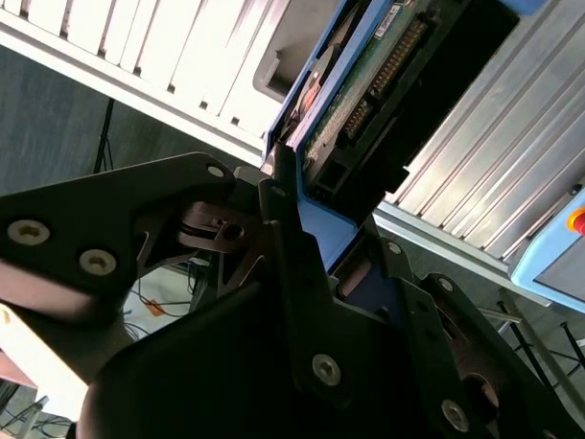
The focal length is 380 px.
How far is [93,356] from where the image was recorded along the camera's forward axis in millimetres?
66

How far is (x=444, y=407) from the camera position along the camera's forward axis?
0.072 meters

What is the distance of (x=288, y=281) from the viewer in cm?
8.2

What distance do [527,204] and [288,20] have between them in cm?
39.7

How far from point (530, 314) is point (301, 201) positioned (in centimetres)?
202.7

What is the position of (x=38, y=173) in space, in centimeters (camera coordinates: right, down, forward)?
(-91.9, -16.5, 135.1)

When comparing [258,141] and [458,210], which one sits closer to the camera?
[258,141]

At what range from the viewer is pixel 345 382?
2.66 inches

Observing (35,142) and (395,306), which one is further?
(35,142)

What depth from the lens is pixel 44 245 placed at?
0.066 m

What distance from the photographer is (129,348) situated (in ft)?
0.203

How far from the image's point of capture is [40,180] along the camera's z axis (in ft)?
4.479

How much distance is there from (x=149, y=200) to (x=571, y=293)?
667 millimetres

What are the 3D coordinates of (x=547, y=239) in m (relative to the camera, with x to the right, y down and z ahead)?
(0.334, 0.026, 0.497)

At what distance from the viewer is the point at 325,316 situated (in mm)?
79

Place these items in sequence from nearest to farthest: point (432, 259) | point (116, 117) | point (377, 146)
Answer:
1. point (377, 146)
2. point (116, 117)
3. point (432, 259)

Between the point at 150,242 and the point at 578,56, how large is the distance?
51.4 centimetres

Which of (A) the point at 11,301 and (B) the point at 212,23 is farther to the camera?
(B) the point at 212,23

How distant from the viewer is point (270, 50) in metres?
0.401

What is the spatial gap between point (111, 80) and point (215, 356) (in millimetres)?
438

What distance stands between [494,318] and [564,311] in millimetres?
1111

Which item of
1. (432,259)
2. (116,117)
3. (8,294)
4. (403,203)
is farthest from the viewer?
(432,259)

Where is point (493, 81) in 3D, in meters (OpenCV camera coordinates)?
(0.229, -0.157, 0.430)
